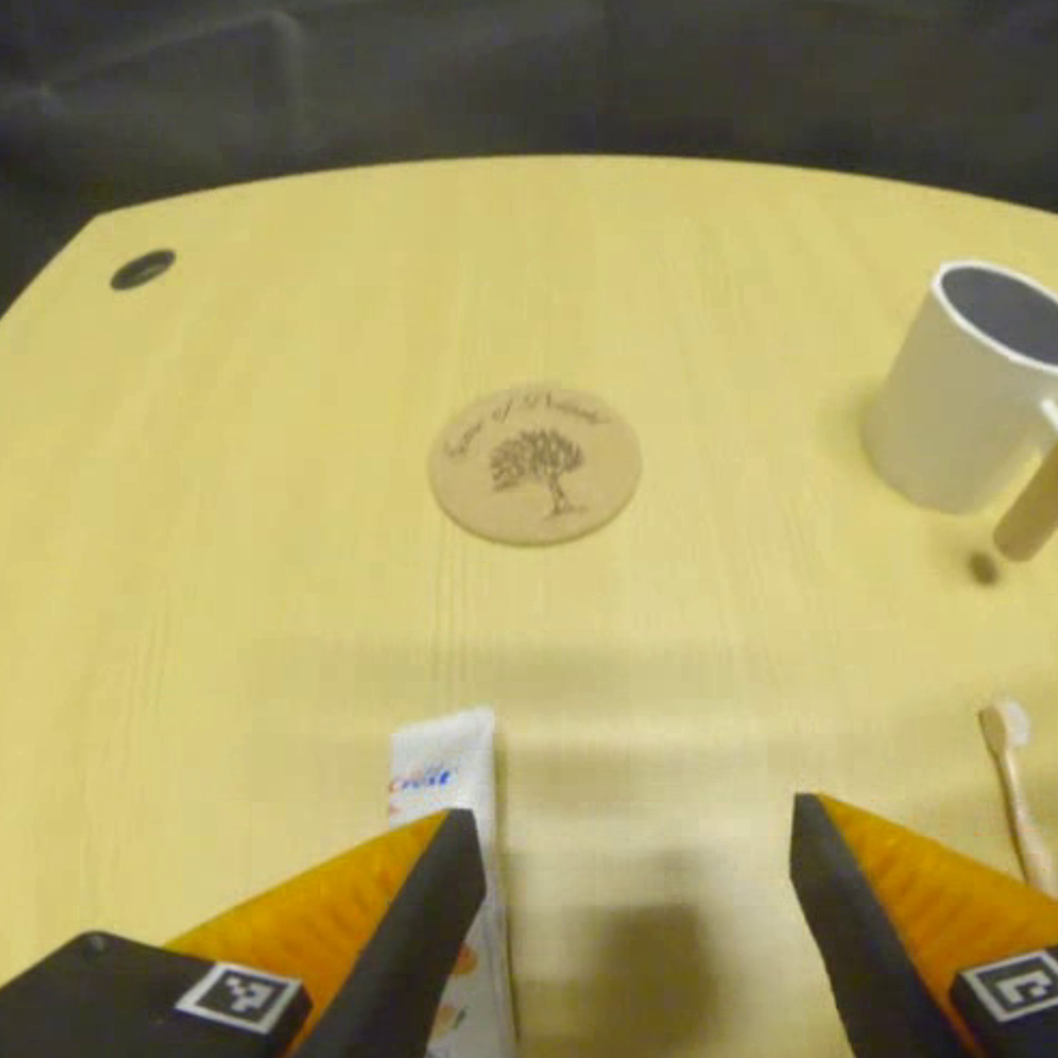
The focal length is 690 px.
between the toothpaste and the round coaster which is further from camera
The round coaster.

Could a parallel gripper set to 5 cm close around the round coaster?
No.

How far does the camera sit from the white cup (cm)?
23.9 cm.

